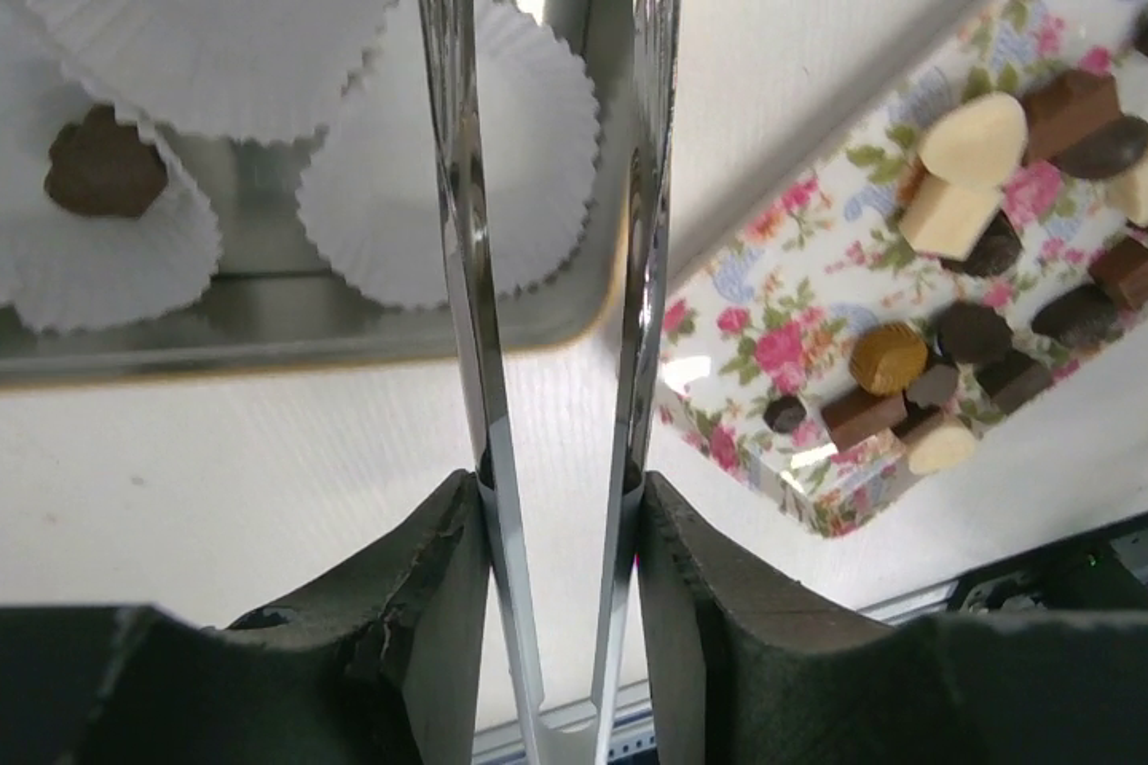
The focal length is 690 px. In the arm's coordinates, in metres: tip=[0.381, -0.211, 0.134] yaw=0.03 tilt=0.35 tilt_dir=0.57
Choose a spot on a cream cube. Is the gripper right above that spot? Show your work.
Cream cube: at (949, 214)
Going straight down, the gripper lands at: (508, 335)
Error right in the picture ≈ 0.170 m
Error up in the picture ≈ -0.001 m
Picture right, in the arm's axes = (cos(yaw), sin(yaw)) = (cos(0.03), sin(0.03)) = (1.000, 0.030)
Picture up, in the arm's axes = (-sin(yaw), cos(yaw)) = (-0.030, 1.000)
Move = error right × picture right + error up × picture up = 0.170 × (1.000, 0.030) + (-0.001) × (-0.030, 1.000) = (0.170, 0.004) m
New position = tip + move = (0.381, -0.211) + (0.170, 0.004) = (0.551, -0.207) m
Distance to move = √(0.170² + 0.004²) = 0.170 m
Lined up (within 0.02 m)? 0.170 ≥ 0.02, so no
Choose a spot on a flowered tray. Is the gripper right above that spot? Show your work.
Flowered tray: at (818, 274)
Going straight down, the gripper lands at: (508, 335)
Error right in the picture ≈ 0.135 m
Error up in the picture ≈ -0.031 m, ignoring height (the point only appears above the landing spot because of the viewpoint)
Picture right, in the arm's axes = (cos(yaw), sin(yaw)) = (cos(0.03), sin(0.03)) = (1.000, 0.030)
Picture up, in the arm's axes = (-sin(yaw), cos(yaw)) = (-0.030, 1.000)
Move = error right × picture right + error up × picture up = 0.135 × (1.000, 0.030) + (-0.031) × (-0.030, 1.000) = (0.136, -0.027) m
New position = tip + move = (0.381, -0.211) + (0.136, -0.027) = (0.517, -0.238) m
Distance to move = √(0.136² + (-0.027)²) = 0.139 m
Lined up (within 0.02 m)? 0.139 ≥ 0.02, so no
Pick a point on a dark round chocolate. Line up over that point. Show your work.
Dark round chocolate: at (973, 327)
Going straight down, the gripper lands at: (508, 335)
Error right in the picture ≈ 0.211 m
Error up in the picture ≈ -0.061 m
Picture right, in the arm's axes = (cos(yaw), sin(yaw)) = (cos(0.03), sin(0.03)) = (1.000, 0.030)
Picture up, in the arm's axes = (-sin(yaw), cos(yaw)) = (-0.030, 1.000)
Move = error right × picture right + error up × picture up = 0.211 × (1.000, 0.030) + (-0.061) × (-0.030, 1.000) = (0.213, -0.055) m
New position = tip + move = (0.381, -0.211) + (0.213, -0.055) = (0.594, -0.266) m
Distance to move = √(0.213² + (-0.055)²) = 0.220 m
Lined up already (within 0.02 m)? 0.220 ≥ 0.02, so no
